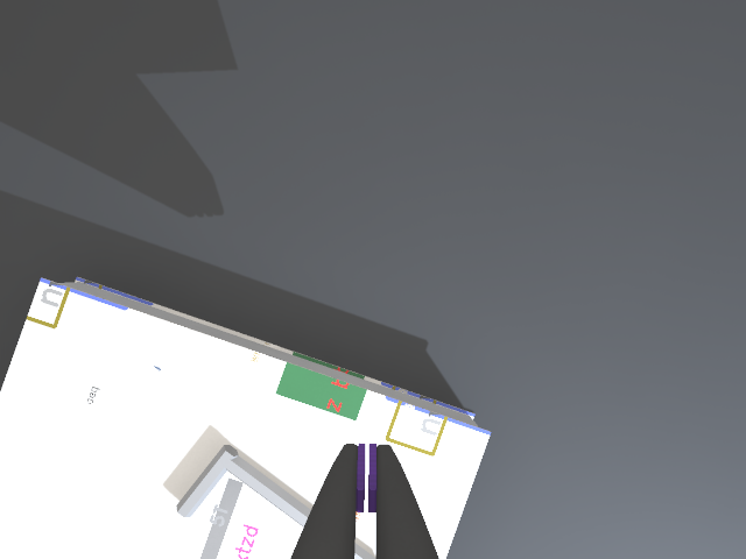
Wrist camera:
offset fingertips→the hex key, gripper frame, all three axes
In cm, please. Leave out the unit. Count right and down and forward as positive.
[-4.1, +2.9, +1.5]

Give the vertical distance between the gripper's pointing direction and point (342, 148) in the hand-mounted camera view. In cm, please. Leave out the unit. Use signs: + is down.
-7.5

To grab the book, do I steer left or right?
left

